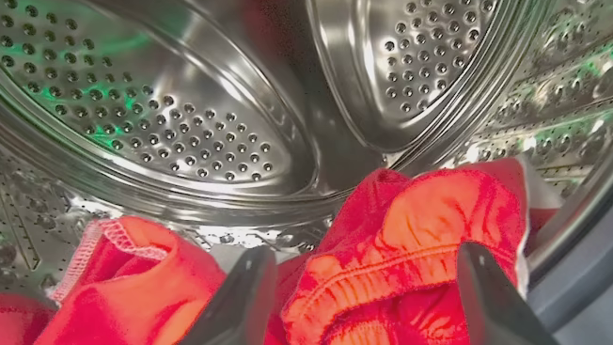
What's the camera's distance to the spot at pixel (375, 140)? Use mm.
Approx. 427 millimeters.
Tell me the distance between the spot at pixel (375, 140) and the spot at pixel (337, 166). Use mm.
Approx. 44 millimeters.
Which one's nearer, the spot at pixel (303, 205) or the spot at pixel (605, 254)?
The spot at pixel (605, 254).
